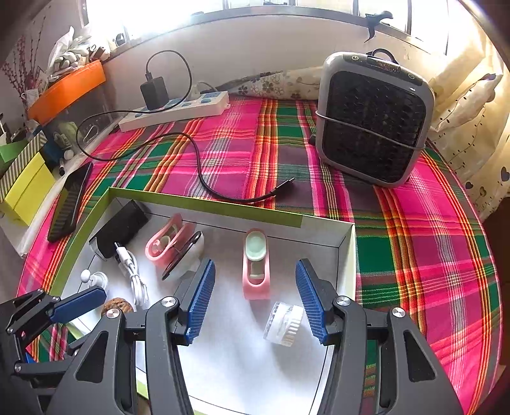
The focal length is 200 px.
- In standard pixel coordinates, does the pink clip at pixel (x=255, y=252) have a larger x-coordinate than the grey heater?
= no
- If the camera pans left, does the grey heater leave the frame earlier or later than whatever is at the centre right now?
= earlier
- With sorted(objs, key=lambda o: -o.x), would the plaid cloth at pixel (x=418, y=262) appear after or before a detection at the image's centre column?
= before
- If each object's y is its pixel distance from the top edge of the image, which is farther from zero, the grey heater or the pink clip?
= the pink clip
- If you crop this photo from the bottom edge upward, is the pink clip the last of the two to be cut away, compared with the grey heater?
= no
